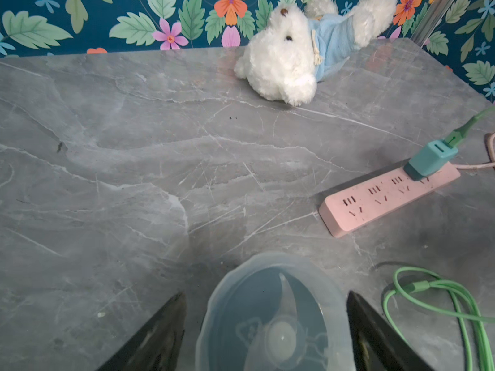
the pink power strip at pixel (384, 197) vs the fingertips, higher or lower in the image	Higher.
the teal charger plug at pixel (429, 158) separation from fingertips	0.273 m.
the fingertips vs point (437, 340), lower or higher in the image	Higher.
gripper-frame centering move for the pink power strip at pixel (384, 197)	0.145 m right / 0.043 m down.
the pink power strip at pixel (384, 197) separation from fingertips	0.226 m.
